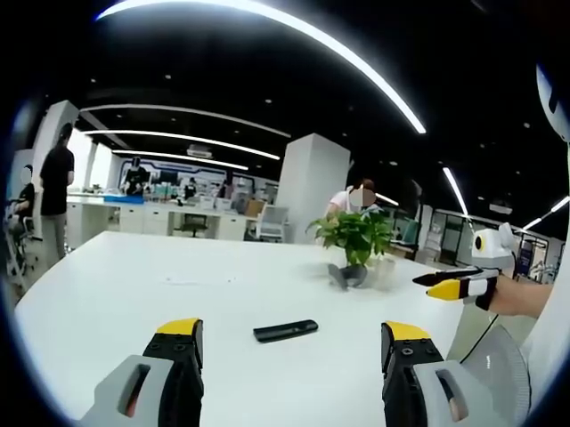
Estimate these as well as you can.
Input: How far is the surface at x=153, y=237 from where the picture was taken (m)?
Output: 0.81
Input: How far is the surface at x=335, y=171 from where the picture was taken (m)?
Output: 3.09
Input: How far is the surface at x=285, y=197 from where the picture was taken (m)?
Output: 3.31
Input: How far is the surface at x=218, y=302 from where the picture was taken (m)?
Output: 0.43
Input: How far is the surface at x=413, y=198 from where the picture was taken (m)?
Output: 1.82
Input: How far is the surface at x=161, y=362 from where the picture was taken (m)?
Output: 0.05
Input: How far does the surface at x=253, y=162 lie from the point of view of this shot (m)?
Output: 4.67
